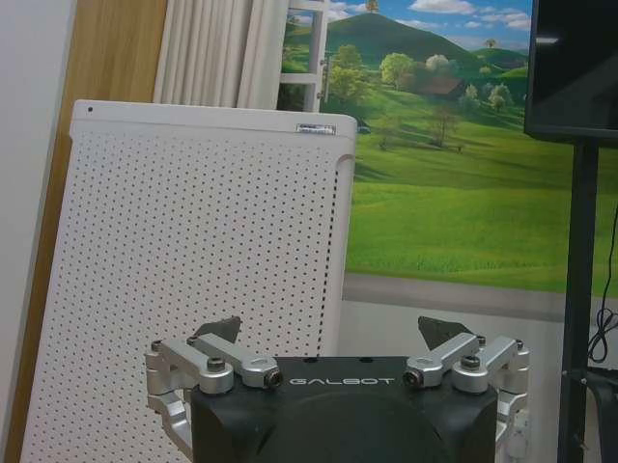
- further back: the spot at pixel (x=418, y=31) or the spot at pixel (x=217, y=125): the spot at pixel (x=418, y=31)
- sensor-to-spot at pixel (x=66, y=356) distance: 0.697 meters
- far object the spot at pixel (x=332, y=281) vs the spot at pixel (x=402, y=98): the spot at pixel (x=402, y=98)
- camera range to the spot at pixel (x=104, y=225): 0.710 meters
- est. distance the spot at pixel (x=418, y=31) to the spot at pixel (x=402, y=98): 0.229 meters
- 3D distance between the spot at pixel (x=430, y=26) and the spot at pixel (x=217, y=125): 0.882 meters
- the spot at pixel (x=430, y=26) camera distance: 1.202 meters
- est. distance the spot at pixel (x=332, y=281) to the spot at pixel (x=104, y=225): 0.437 meters
